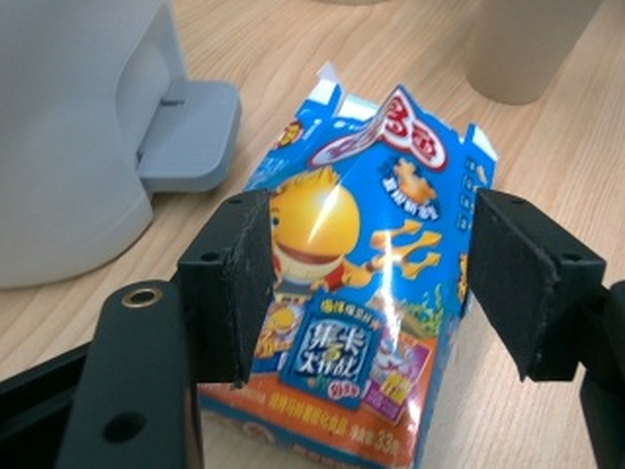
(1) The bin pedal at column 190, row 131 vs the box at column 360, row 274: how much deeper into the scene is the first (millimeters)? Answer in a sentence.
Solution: That's about 67 mm.
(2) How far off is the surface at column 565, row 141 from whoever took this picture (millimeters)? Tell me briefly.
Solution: Roughly 245 mm.
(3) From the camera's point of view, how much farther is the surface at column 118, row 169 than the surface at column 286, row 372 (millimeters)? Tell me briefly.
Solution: Roughly 48 mm farther from the camera.
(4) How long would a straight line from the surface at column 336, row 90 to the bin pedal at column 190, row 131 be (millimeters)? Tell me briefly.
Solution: Around 78 mm, point to point.
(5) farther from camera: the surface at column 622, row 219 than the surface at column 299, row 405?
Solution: Yep.
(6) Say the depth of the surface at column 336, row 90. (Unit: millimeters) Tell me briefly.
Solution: Estimated at 225 mm.
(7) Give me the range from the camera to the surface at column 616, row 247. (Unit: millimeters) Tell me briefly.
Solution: About 202 mm.
